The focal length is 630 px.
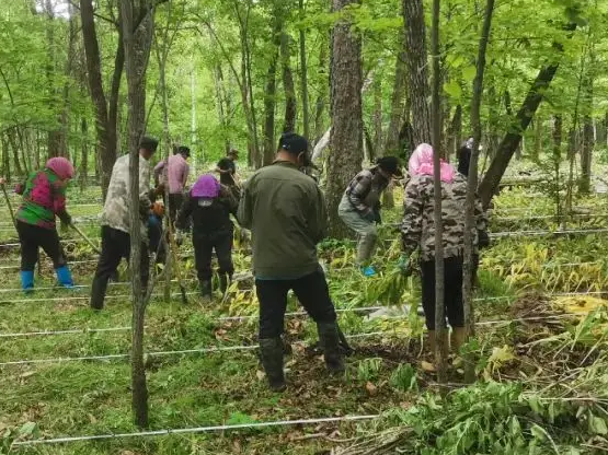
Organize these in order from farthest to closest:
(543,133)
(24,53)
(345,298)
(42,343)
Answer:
(543,133) > (24,53) > (345,298) > (42,343)

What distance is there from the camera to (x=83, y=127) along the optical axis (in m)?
17.1

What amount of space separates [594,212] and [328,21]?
22.6ft

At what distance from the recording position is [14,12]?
1358 centimetres

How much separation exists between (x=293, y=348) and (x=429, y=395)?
7.26ft

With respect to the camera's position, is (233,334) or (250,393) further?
(233,334)

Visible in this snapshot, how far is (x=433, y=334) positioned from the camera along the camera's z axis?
198 inches

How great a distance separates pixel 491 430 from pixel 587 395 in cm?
50

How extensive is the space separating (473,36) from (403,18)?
1.55 ft

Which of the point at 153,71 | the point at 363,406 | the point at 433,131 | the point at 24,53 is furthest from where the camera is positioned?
the point at 153,71

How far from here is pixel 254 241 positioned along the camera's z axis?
467cm

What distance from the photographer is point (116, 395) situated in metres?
4.43

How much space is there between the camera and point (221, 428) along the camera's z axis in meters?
3.73

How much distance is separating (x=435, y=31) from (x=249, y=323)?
3718mm

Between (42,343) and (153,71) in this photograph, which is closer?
(42,343)

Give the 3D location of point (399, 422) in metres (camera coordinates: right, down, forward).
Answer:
(0.52, 1.10, 3.60)

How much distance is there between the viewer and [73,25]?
18210 mm

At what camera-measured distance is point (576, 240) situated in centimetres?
907

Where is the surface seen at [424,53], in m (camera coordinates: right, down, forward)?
(0.88, -1.31, 4.94)

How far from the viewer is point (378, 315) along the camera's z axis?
6079mm

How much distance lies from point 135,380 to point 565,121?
38.5 ft

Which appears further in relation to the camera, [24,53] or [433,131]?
[24,53]

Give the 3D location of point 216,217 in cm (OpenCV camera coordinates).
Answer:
(-105, -12, 735)
